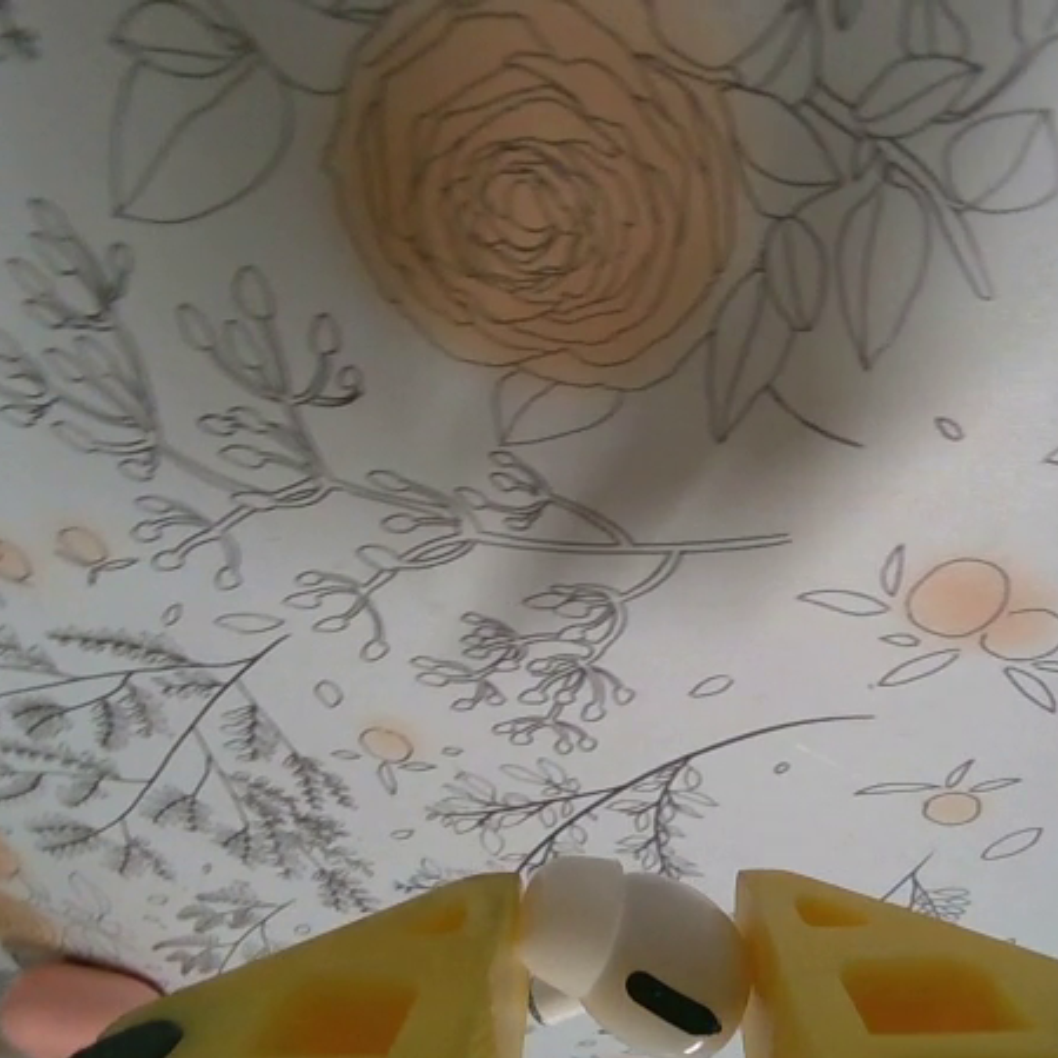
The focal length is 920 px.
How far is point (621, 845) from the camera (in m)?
0.159
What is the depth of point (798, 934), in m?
0.075
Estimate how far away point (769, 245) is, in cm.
8.4
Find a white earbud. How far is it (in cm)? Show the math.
Pixel: (631, 946)
Edges: (522, 924), (749, 994)
Apparent size = √((749 - 522)² + (994 - 924)²) = 238 px
True size ≈ 2.2 cm
Distance from the camera = focal length · true size / apparent size = 920 · 2.2 / 238 = 8.5 cm
